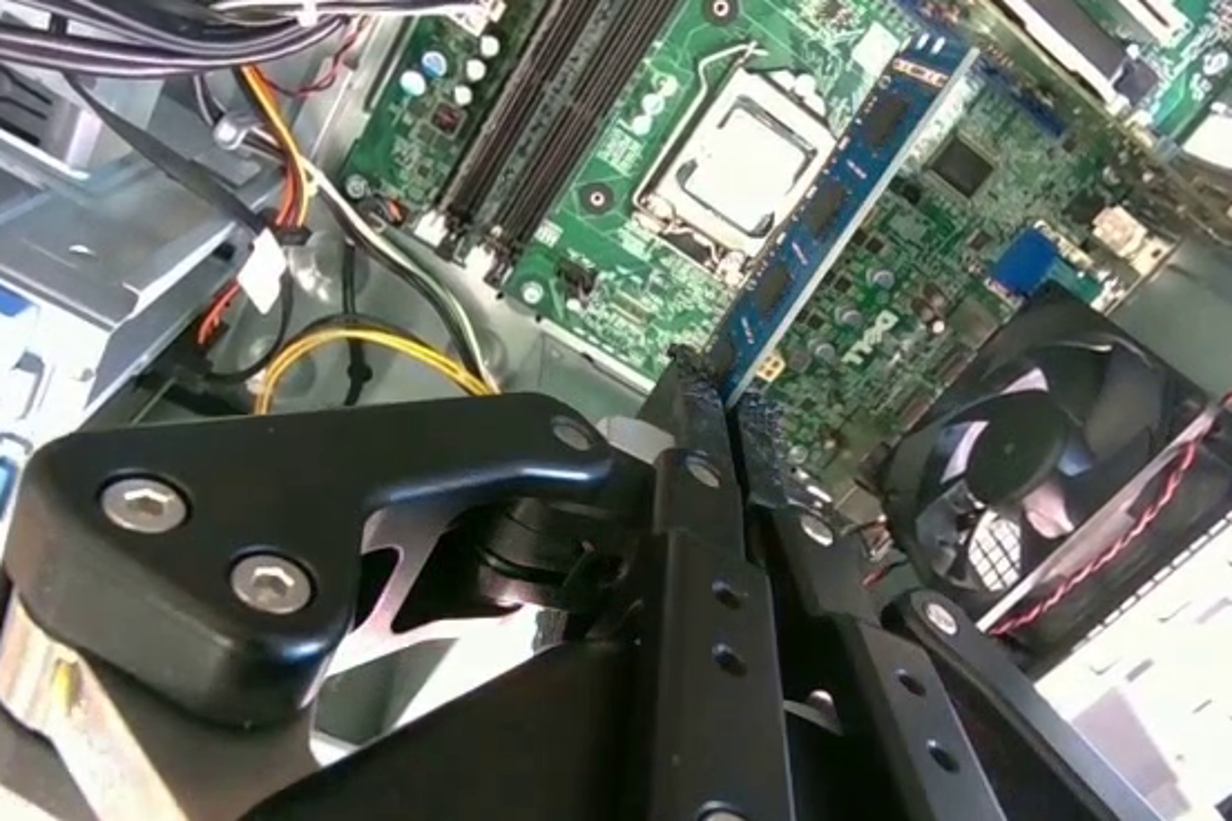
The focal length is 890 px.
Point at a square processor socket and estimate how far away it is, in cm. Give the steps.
Location: (757, 150)
Endpoints: (696, 233), (790, 97)
Apparent size = sqrt((790 - 696)^2 + (233 - 97)^2) = 165 px
Real size ≈ 5.5 cm
Distance from the camera = focal length * real size / apparent size = 890 * 5.5 / 165 = 29.7 cm
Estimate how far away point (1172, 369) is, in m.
0.23
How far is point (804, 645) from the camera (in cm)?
10.0
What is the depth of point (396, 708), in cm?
25.9
